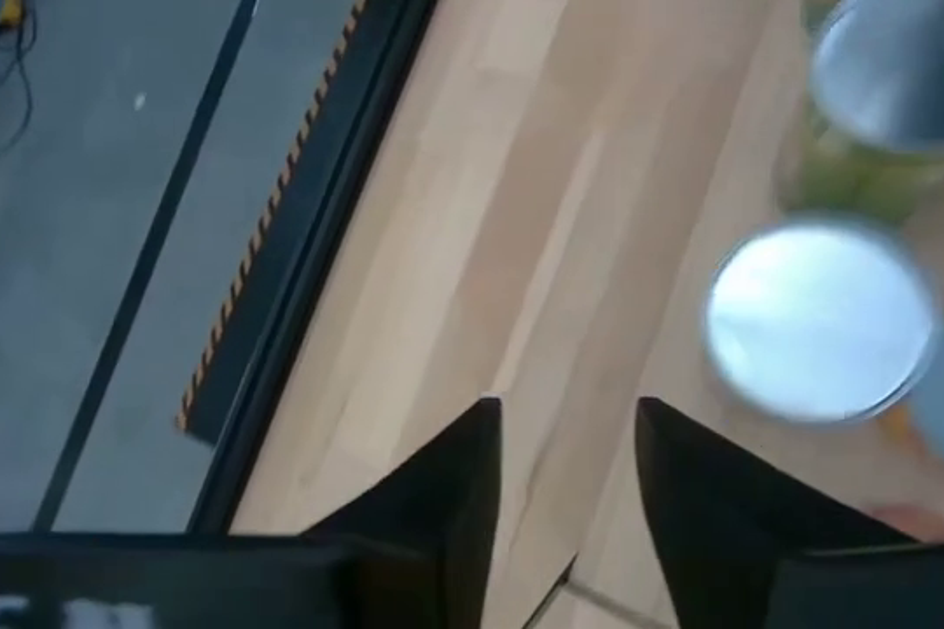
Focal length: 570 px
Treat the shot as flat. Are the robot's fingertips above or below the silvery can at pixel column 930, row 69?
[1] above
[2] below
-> 2
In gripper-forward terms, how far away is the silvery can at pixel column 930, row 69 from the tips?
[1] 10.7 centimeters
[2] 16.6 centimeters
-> 1
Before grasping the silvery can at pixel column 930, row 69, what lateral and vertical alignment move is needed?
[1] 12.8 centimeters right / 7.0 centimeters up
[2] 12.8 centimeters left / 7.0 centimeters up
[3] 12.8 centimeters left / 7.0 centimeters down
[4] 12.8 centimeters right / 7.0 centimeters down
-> 1
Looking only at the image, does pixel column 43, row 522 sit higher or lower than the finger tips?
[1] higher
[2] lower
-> 2
